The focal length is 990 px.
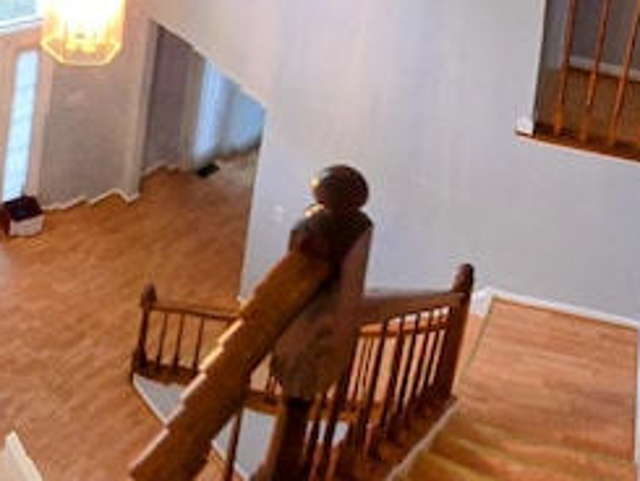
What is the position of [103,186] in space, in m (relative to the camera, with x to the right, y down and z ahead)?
(-1.90, -0.47, 8.51)

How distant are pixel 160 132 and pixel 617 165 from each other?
5026 millimetres

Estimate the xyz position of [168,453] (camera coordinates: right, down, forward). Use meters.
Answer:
(-0.22, 0.30, 1.41)

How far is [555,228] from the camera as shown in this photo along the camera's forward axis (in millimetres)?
5388

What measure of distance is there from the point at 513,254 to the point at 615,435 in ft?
4.71

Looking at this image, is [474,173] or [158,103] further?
[158,103]

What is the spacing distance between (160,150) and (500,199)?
4501 millimetres

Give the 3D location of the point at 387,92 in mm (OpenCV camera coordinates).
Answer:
(383, -860, 5821)

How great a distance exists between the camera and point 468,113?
549cm

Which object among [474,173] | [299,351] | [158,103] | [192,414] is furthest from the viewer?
[158,103]

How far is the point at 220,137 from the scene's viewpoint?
9675 millimetres

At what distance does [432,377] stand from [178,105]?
5.84m

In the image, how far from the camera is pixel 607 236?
5.24 m

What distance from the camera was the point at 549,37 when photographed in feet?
19.4

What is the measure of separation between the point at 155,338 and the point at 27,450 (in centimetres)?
140

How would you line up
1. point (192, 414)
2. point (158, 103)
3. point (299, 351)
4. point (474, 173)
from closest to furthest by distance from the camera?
point (192, 414), point (299, 351), point (474, 173), point (158, 103)

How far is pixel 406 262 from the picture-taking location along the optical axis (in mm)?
6092

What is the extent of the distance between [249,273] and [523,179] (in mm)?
2643

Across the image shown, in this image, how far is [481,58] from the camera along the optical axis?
5364mm

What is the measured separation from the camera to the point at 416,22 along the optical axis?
5.57m

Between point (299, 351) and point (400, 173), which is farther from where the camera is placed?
point (400, 173)

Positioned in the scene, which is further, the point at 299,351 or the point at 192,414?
the point at 299,351

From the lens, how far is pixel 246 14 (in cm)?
665
